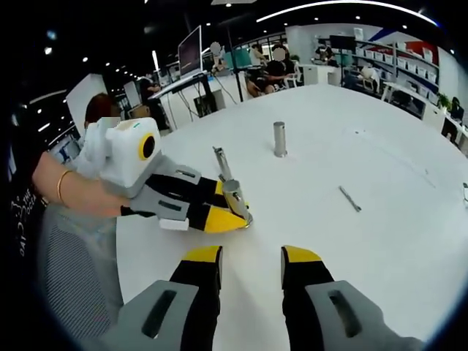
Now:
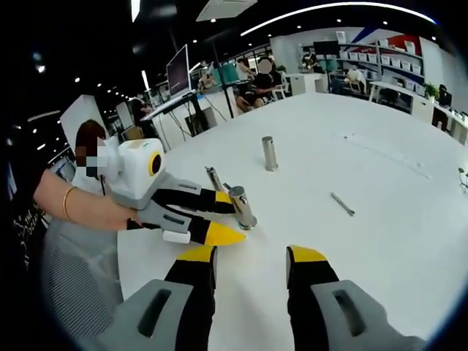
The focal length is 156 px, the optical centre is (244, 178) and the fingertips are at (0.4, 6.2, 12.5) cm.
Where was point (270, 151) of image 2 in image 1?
[281, 137]
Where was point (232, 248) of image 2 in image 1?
[233, 236]
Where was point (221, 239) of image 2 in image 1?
[222, 224]
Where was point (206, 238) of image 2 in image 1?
[206, 224]
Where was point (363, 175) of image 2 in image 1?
[371, 173]
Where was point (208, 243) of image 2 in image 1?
[207, 230]
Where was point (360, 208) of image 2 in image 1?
[365, 205]
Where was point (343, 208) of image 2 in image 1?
[350, 202]
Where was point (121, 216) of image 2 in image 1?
[113, 203]
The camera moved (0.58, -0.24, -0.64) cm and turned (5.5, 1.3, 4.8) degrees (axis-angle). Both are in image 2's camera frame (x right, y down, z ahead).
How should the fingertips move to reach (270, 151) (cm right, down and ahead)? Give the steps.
In image 1: (281, 137)
Lens distortion: small
With the camera's turn undone = (281, 137) rotated by (-5.5, -1.3, -4.8) degrees = (274, 150)
Disparity in x = 274 - 270 = 4 px, too small to triangulate
Depth by eye ≈ 27.5 cm
Right of the camera ≈ 4.7 cm
Down from the camera ≈ -4.9 cm
Offset = (right, down, depth) - fingertips = (4.7, -4.9, 27.5) - (0.4, 6.2, 12.5) = (4.3, -11.1, 15.0) cm
Would closing now pinch that exact spot? no
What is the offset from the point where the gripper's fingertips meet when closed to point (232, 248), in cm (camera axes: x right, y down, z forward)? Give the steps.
In image 1: (233, 236)
Lens distortion: small
With the camera's turn undone = (233, 236) rotated by (-5.5, -1.3, -4.8) degrees = (235, 255)
Disparity in y = 255 - 248 = 7 px, too small to triangulate
Depth by eye ≈ 19.0 cm
Right of the camera ≈ -1.5 cm
Down from the camera ≈ 9.3 cm
Offset = (right, down, depth) - fingertips = (-1.5, 9.3, 19.0) - (0.4, 6.2, 12.5) = (-1.9, 3.1, 6.5) cm
Would closing now pinch that exact spot? no
